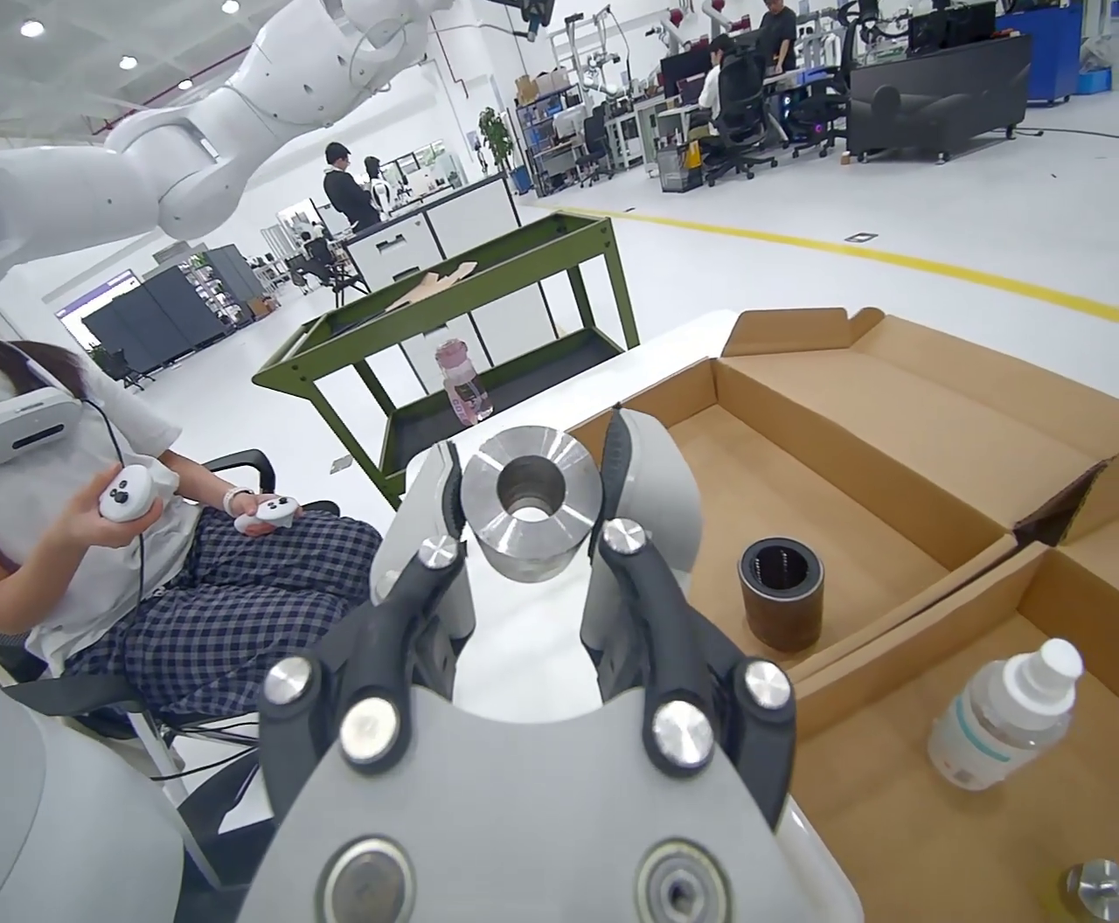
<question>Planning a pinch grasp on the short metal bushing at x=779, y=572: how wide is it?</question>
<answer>48 mm, roughly.</answer>
